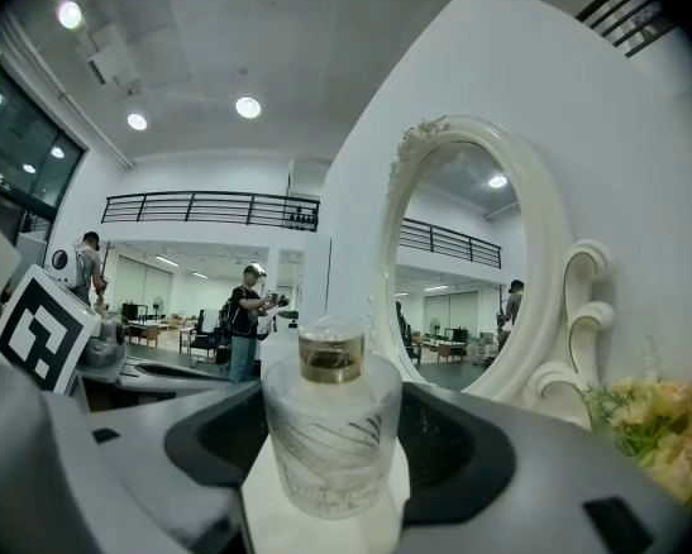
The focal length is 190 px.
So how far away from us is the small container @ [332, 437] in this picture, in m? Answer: 0.059 m
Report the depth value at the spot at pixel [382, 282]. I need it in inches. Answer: 25.0 in
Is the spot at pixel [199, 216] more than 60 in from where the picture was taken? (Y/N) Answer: Y
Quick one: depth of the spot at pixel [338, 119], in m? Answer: 3.986 m
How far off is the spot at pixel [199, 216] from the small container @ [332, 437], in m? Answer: 4.854 m
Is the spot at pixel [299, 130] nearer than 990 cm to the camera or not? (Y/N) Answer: Y
